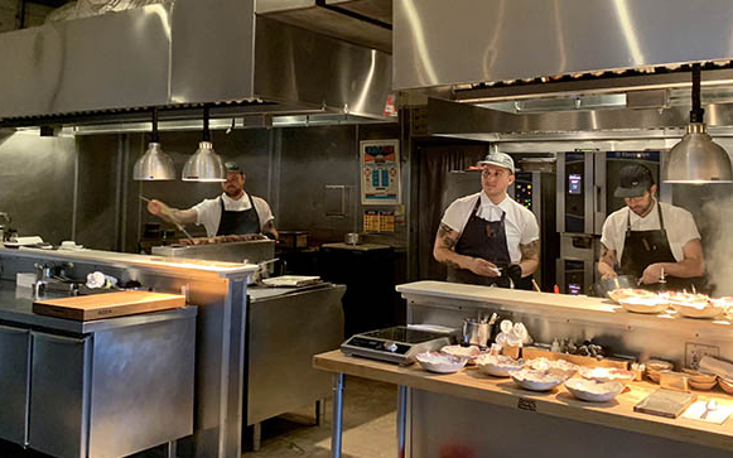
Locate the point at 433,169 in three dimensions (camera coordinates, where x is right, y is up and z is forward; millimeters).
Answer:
(711, 631, 7292)

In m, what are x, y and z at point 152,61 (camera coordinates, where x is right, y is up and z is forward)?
(-1.32, 1.03, 4.20)

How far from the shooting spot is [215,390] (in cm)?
404

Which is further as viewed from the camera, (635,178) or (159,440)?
(635,178)

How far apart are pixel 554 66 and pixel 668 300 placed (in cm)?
115

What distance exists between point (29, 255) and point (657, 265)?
4.53 meters

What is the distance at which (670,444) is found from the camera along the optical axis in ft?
9.30

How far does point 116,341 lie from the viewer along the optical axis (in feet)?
11.8

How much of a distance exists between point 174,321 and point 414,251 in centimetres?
384

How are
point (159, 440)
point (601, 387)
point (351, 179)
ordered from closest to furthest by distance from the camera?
point (601, 387), point (159, 440), point (351, 179)

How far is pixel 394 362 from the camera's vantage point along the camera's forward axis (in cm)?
306

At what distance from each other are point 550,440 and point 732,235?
308 cm

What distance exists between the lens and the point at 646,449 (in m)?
2.90

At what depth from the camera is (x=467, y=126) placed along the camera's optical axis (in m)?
5.80

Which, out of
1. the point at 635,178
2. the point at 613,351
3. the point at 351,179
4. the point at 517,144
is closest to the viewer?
the point at 613,351

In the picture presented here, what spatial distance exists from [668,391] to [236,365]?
94.7 inches

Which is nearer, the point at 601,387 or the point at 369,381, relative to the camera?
the point at 601,387

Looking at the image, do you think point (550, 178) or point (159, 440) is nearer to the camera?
point (159, 440)

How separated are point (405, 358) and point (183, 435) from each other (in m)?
1.68

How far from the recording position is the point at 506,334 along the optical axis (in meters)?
3.20

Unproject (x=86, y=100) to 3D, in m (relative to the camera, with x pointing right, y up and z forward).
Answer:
(-1.89, 0.87, 4.61)

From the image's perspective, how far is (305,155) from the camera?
26.5 ft

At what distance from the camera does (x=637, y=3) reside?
2.69 meters
